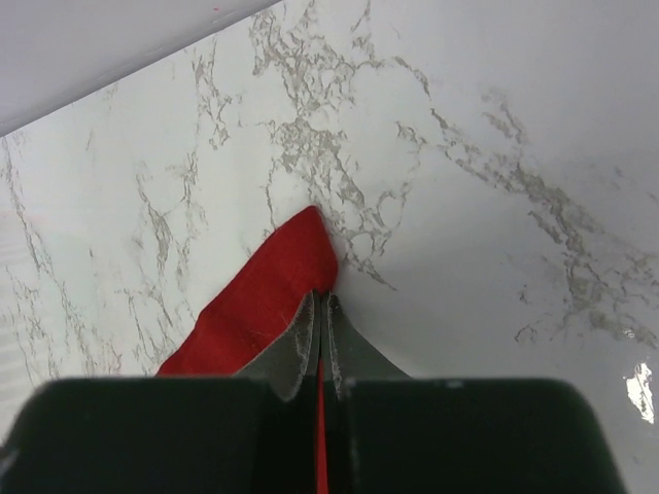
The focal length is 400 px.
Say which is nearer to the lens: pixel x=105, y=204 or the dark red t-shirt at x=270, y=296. The dark red t-shirt at x=270, y=296
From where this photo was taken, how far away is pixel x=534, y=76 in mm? About 111 mm
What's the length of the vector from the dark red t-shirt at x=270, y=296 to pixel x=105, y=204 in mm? About 132 mm
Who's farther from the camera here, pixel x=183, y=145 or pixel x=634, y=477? Pixel x=183, y=145
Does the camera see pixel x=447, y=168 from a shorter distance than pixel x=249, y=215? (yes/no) Yes
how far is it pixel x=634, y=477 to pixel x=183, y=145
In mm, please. About 204 mm
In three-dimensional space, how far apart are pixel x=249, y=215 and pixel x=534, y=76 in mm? About 115 mm
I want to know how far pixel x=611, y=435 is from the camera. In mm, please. About 109 mm
